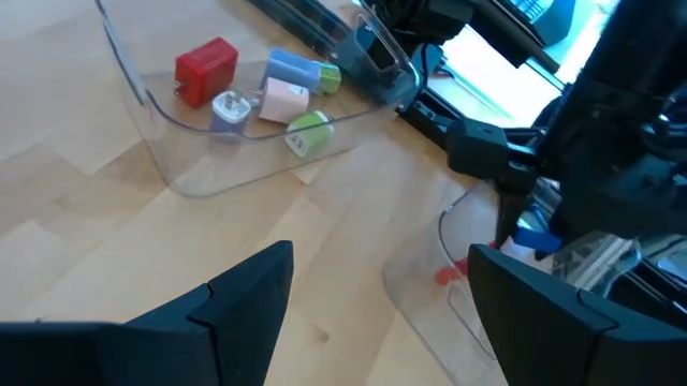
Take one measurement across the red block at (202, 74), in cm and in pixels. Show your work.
Real span: about 6.5 cm
Endpoints: (177, 87), (237, 57)
Apparent span = sqrt((237 - 177)^2 + (87 - 57)^2) = 67 px
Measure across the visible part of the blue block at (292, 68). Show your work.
Real span: about 5.7 cm
Endpoints: (266, 67), (319, 71)
Apparent span = sqrt((319 - 266)^2 + (71 - 67)^2) = 53 px
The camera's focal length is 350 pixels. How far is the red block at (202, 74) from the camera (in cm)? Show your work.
Distance from the camera = focal length * real span / apparent span = 350 * 6.5 / 67 = 34.0 cm
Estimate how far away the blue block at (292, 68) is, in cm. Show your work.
Distance from the camera = focal length * real span / apparent span = 350 * 5.7 / 53 = 37.6 cm
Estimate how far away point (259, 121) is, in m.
0.374
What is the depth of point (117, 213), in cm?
27.2
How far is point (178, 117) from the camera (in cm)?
33.7
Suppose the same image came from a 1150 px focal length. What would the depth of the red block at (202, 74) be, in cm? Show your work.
Distance from the camera = focal length * real span / apparent span = 1150 * 6.5 / 67 = 111.6 cm
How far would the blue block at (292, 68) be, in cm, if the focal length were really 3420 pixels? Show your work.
Distance from the camera = focal length * real span / apparent span = 3420 * 5.7 / 53 = 367.8 cm
